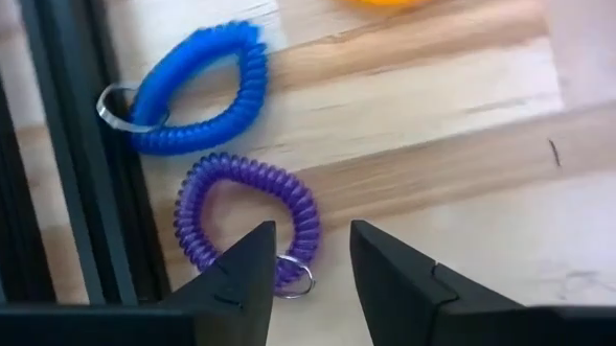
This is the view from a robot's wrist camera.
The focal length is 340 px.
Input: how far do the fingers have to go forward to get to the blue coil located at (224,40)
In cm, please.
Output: That'd be 3.0 centimetres.
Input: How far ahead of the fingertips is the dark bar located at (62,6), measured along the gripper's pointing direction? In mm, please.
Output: Approximately 30 millimetres.
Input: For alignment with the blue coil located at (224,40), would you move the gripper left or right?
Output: Left, as far as I can tell.
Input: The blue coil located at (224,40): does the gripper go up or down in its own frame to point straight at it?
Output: Shift up.
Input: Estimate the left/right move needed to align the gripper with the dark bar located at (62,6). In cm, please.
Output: About 8.6 centimetres left.
